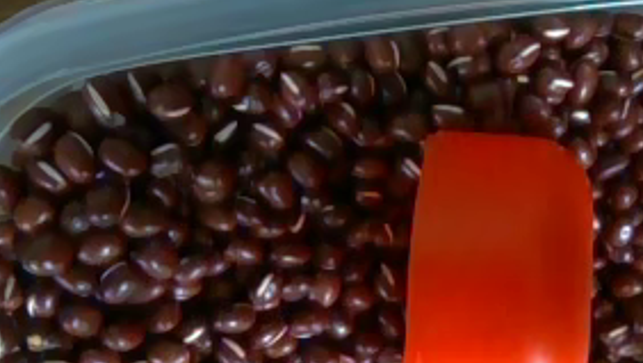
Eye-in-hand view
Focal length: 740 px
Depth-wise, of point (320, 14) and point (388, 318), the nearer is point (320, 14).
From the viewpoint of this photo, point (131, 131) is 12.3 centimeters away.
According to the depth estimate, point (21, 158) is 12.1 centimeters from the camera.
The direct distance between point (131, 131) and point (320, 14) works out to 3.6 centimeters.
